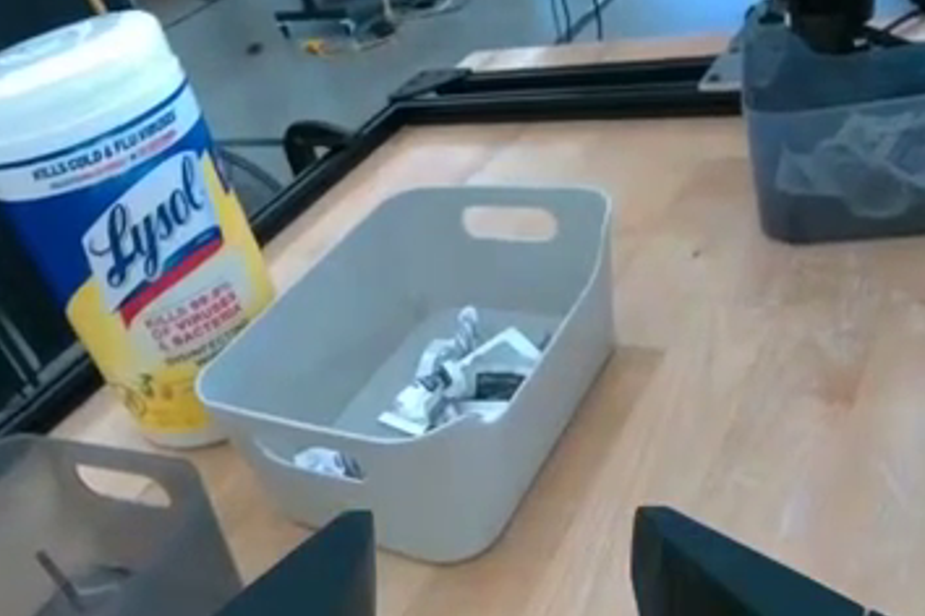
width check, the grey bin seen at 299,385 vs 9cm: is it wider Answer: yes
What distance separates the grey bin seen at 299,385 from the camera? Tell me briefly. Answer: Around 43.7cm.
